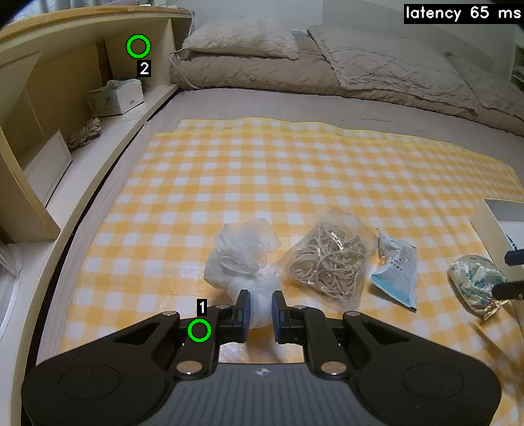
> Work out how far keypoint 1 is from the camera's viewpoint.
The depth is 82 mm.
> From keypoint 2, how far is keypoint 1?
~890 mm
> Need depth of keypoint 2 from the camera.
It's about 532 mm away.
